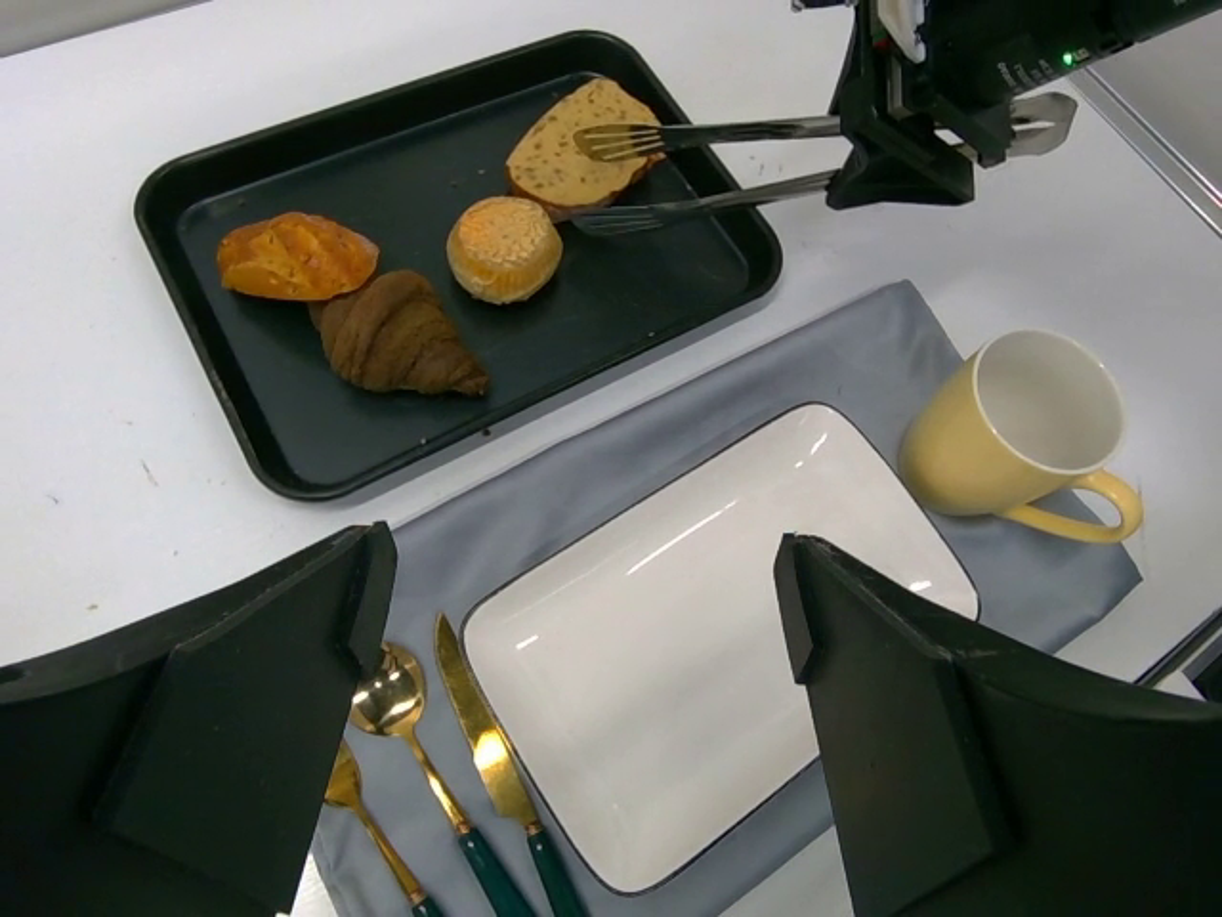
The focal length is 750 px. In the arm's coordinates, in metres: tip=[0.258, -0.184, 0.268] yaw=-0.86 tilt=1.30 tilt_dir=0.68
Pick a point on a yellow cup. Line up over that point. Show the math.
Yellow cup: pixel (1024, 425)
Where the gripper would land: (531, 692)
Gap right in the picture ≈ 0.263 m
Gap up in the picture ≈ 0.144 m
Picture right, in the arm's axes = (cos(yaw), sin(yaw)) = (cos(-0.86), sin(-0.86)) = (0.652, -0.758)
Picture up, in the arm's axes = (-sin(yaw), cos(yaw)) = (0.758, 0.652)
Move = gap right × picture right + gap up × picture up = 0.263 × (0.652, -0.758) + 0.144 × (0.758, 0.652) = (0.281, -0.105) m
Goal = tip + move = (0.258, -0.184) + (0.281, -0.105) = (0.539, -0.289) m
Distance to move = √(0.281² + (-0.105)²) = 0.300 m
Already lined up (within 0.02 m)? 0.300 ≥ 0.02, so no
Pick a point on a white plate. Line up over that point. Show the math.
White plate: pixel (631, 663)
Where the gripper would land: (531, 692)
Gap right in the picture ≈ 0.049 m
Gap up in the picture ≈ 0.016 m
Picture right, in the arm's axes = (cos(yaw), sin(yaw)) = (cos(-0.86), sin(-0.86)) = (0.652, -0.758)
Picture up, in the arm's axes = (-sin(yaw), cos(yaw)) = (0.758, 0.652)
Move = gap right × picture right + gap up × picture up = 0.049 × (0.652, -0.758) + 0.016 × (0.758, 0.652) = (0.044, -0.027) m
Goal = tip + move = (0.258, -0.184) + (0.044, -0.027) = (0.302, -0.211) m
Distance to move = √(0.044² + (-0.027)²) = 0.052 m
Already lined up (within 0.02 m)? 0.052 ≥ 0.02, so no
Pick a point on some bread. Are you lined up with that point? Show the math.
Bread: pixel (294, 256)
Where the gripper would land: (531, 692)
Gap right in the picture ≈ -0.135 m
Gap up in the picture ≈ 0.208 m
Picture right, in the arm's axes = (cos(yaw), sin(yaw)) = (cos(-0.86), sin(-0.86)) = (0.652, -0.758)
Picture up, in the arm's axes = (-sin(yaw), cos(yaw)) = (0.758, 0.652)
Move = gap right × picture right + gap up × picture up = -0.135 × (0.652, -0.758) + 0.208 × (0.758, 0.652) = (0.070, 0.238) m
Goal = tip + move = (0.258, -0.184) + (0.070, 0.238) = (0.328, 0.054) m
Distance to move = √(0.070² + 0.238²) = 0.248 m
Lined up (within 0.02 m)? 0.248 ≥ 0.02, so no
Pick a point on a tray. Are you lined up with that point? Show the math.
Tray: pixel (396, 161)
Where the gripper would land: (531, 692)
Gap right in the picture ≈ -0.105 m
Gap up in the picture ≈ 0.329 m
Picture right, in the arm's axes = (cos(yaw), sin(yaw)) = (cos(-0.86), sin(-0.86)) = (0.652, -0.758)
Picture up, in the arm's axes = (-sin(yaw), cos(yaw)) = (0.758, 0.652)
Move = gap right × picture right + gap up × picture up = -0.105 × (0.652, -0.758) + 0.329 × (0.758, 0.652) = (0.181, 0.294) m
Goal = tip + move = (0.258, -0.184) + (0.181, 0.294) = (0.439, 0.110) m
Distance to move = √(0.181² + 0.294²) = 0.345 m
Lined up (within 0.02 m)? 0.345 ≥ 0.02, so no
